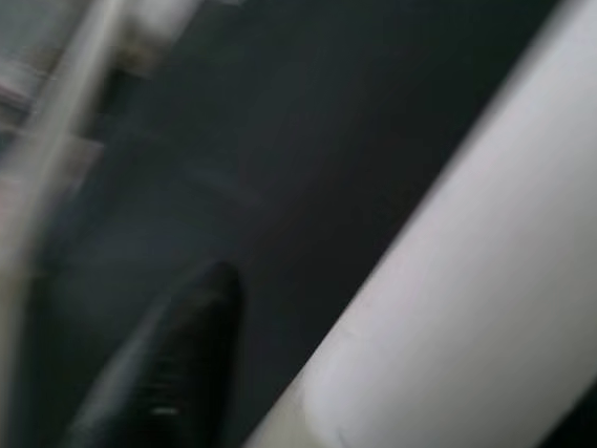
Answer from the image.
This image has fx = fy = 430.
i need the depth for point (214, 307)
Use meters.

~0.077 m

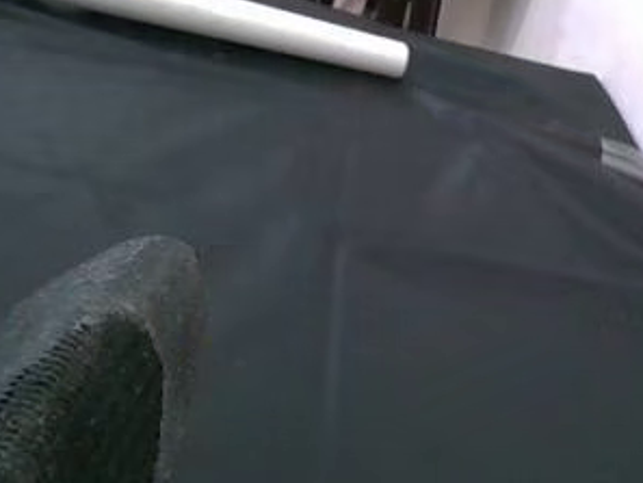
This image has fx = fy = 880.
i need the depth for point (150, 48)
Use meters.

~0.559 m

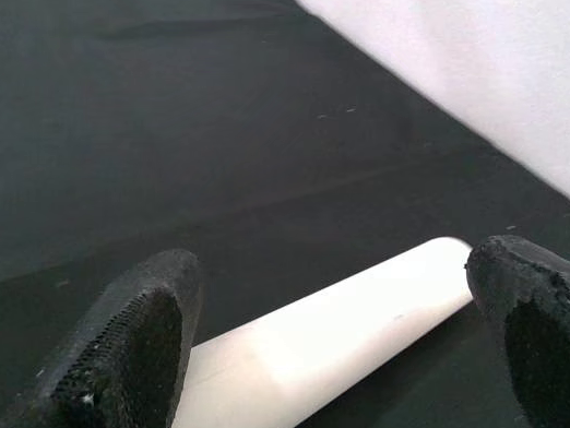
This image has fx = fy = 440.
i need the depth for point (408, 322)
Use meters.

~0.159 m

